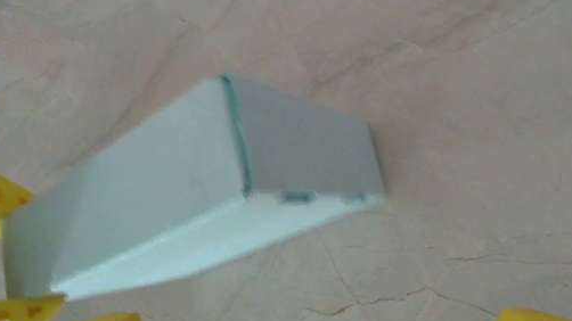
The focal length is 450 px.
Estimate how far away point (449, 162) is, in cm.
20.2
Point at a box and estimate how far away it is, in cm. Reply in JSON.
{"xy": [179, 181], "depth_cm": 15.0}
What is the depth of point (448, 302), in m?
0.19
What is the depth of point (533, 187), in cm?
18.0
